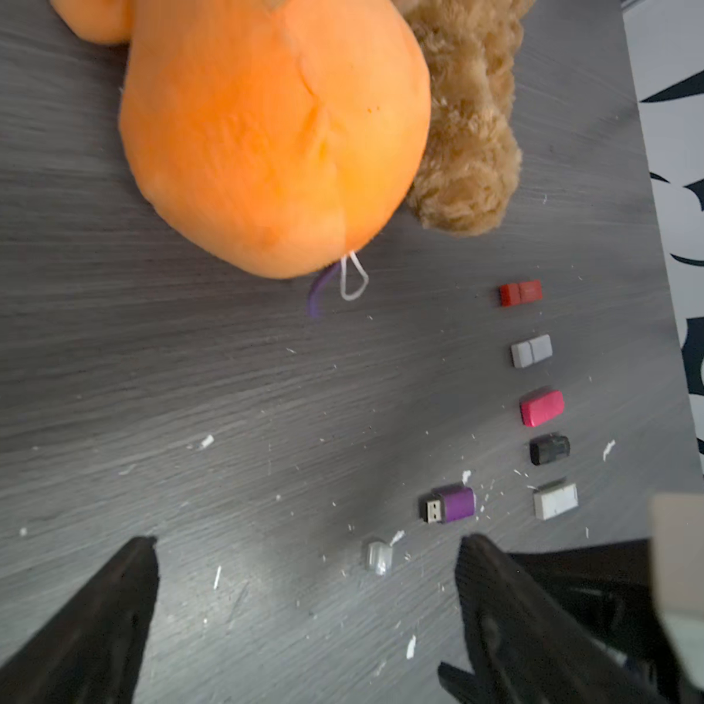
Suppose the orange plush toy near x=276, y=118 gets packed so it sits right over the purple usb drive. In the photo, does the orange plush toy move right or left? Right.
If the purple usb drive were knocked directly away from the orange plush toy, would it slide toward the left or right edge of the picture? Right.
